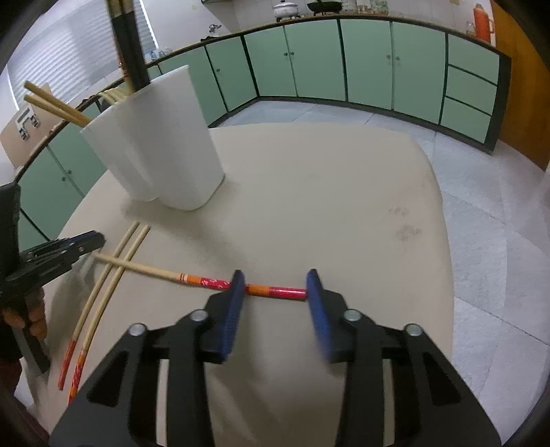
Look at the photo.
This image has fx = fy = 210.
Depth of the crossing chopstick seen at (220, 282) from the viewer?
approximately 13.4 cm
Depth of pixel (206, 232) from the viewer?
approximately 16.7 cm
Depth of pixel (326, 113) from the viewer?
approximately 138.5 cm
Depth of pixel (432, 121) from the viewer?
approximately 101.4 cm
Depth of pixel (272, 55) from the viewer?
approximately 137.1 cm
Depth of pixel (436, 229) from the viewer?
approximately 12.4 cm
